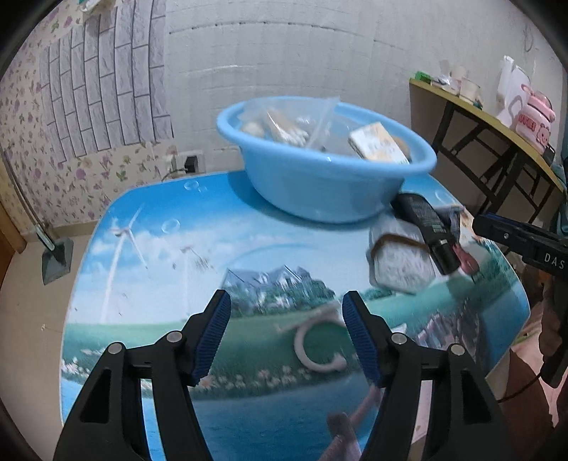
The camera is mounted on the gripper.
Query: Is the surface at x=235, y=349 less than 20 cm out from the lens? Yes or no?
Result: Yes.
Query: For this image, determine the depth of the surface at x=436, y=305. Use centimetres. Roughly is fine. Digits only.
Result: 17
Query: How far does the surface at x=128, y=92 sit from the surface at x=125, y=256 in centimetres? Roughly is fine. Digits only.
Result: 71
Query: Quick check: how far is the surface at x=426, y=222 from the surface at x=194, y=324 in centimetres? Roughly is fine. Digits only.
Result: 25
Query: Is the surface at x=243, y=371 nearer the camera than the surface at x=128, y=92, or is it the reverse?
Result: surface at x=243, y=371
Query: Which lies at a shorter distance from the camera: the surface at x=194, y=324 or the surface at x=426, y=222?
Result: surface at x=194, y=324
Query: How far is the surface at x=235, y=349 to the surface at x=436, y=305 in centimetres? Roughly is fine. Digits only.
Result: 18
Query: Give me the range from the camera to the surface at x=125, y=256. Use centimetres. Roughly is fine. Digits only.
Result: 18
